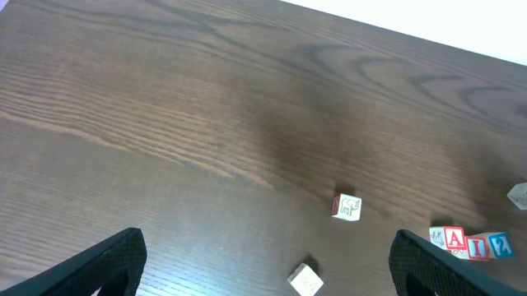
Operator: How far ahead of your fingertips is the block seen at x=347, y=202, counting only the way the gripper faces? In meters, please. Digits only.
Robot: 0.223
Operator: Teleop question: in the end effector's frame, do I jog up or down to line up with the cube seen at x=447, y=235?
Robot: down
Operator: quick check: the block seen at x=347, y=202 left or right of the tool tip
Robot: right
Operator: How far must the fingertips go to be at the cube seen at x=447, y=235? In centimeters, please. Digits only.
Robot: 37.5
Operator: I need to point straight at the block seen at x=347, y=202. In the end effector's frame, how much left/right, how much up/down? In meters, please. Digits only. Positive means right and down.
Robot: [0.112, 0.154]
